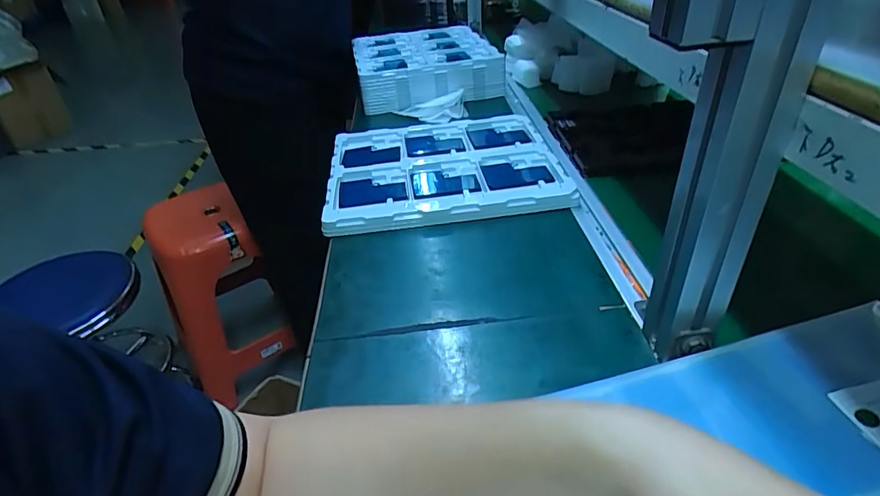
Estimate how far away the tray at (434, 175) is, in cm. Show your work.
Edge pixels: (322, 211), (574, 182)
Actual size: about 37.4 cm
Apparent size = sqrt((574 - 322)^2 + (211 - 182)^2) = 254 px
Focal length: about 490 px
Distance from the camera = focal length * actual size / apparent size = 490 * 37.4 / 254 = 72.1 cm
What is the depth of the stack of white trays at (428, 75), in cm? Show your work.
Edge pixels: (358, 77), (504, 56)
Actual size: about 32.4 cm
Apparent size = sqrt((504 - 358)^2 + (77 - 56)^2) = 148 px
Distance from the camera = focal length * actual size / apparent size = 490 * 32.4 / 148 = 107.3 cm
